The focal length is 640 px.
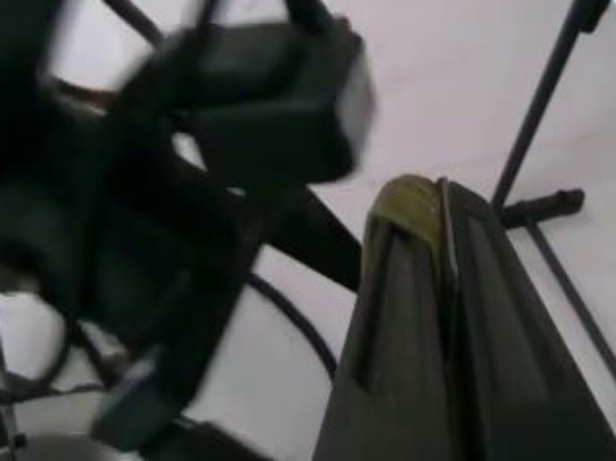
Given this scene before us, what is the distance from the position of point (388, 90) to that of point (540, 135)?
0.339 metres

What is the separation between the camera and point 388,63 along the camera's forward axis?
1.396m

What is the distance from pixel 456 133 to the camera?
128.0cm

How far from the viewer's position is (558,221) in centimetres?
115.8

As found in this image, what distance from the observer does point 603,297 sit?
1067 millimetres

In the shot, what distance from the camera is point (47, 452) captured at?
0.657m

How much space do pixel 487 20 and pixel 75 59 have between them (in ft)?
3.081

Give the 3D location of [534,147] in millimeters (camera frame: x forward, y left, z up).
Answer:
(1266, -472, 173)

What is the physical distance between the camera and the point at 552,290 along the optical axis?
42.03 inches

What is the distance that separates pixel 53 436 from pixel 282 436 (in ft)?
1.136

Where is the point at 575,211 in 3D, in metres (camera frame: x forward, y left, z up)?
(1.170, -0.519, 0.036)

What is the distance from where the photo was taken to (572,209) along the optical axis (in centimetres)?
116.3

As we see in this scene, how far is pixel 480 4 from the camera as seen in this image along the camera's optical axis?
1.530m

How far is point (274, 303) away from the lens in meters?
1.039

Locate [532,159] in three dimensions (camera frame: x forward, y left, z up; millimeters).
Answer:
(1247, -461, 146)
